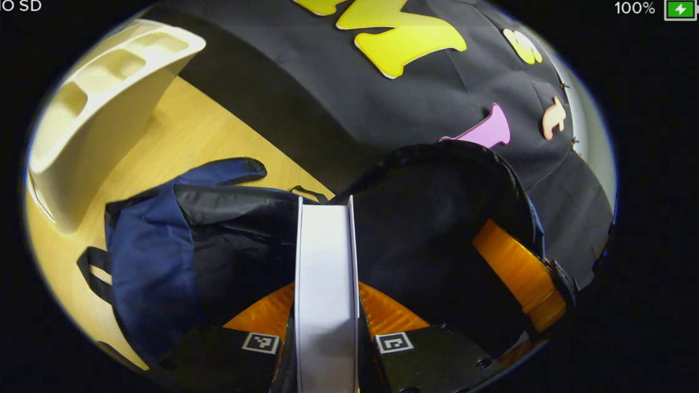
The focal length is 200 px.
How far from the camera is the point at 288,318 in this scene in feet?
0.281

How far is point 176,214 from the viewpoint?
153 millimetres

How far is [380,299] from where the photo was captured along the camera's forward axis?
0.110m

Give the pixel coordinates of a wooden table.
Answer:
(194, 138)

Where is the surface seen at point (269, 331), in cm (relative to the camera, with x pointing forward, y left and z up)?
(6.9, 3.7, -7.4)

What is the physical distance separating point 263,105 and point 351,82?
180 mm

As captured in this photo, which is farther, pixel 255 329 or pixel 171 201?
pixel 171 201

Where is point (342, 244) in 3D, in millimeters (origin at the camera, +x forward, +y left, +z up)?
(126, 4, -35)

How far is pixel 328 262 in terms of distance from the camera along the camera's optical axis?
116 mm

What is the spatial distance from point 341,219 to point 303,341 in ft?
0.309

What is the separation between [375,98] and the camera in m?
0.352

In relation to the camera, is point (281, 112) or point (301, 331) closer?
point (301, 331)

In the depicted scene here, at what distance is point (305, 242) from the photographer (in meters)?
0.122

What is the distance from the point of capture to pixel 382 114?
1.241 ft

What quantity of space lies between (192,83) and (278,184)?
35.3 centimetres

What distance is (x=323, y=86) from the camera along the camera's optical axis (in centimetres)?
32.5

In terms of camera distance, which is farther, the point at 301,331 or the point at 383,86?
the point at 383,86

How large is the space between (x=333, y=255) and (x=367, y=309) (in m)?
0.044
